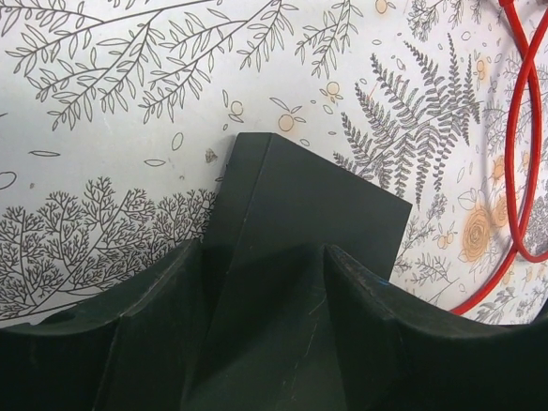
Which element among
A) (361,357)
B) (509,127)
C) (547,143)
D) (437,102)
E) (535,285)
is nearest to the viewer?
(361,357)

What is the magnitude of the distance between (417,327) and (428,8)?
0.708ft

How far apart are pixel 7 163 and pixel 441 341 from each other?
0.13 metres

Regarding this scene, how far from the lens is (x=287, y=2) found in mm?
164

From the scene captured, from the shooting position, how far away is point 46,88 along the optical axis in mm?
118

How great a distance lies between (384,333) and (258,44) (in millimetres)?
130

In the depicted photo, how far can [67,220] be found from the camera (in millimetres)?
127

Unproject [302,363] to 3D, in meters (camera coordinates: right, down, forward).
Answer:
(0.013, 0.071, 0.163)

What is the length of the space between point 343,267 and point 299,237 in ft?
0.12

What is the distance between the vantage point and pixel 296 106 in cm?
17.5

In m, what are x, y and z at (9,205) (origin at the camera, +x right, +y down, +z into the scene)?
(-0.086, 0.000, 0.117)

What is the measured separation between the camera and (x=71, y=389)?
5.6 centimetres

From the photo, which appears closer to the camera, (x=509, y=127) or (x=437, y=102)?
(x=437, y=102)

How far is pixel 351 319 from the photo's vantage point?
0.353 feet

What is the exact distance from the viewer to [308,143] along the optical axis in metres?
0.18

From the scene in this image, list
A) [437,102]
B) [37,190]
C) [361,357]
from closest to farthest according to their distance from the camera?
[361,357]
[37,190]
[437,102]

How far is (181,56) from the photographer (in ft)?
0.46

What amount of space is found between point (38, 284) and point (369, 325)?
11.0 centimetres

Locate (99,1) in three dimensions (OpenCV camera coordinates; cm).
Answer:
(-5.9, -6.9, 12.3)

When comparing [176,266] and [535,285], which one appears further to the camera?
[535,285]

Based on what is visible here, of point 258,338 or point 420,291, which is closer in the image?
point 258,338

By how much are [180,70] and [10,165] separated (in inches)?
2.67

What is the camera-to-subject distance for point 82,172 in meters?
0.13
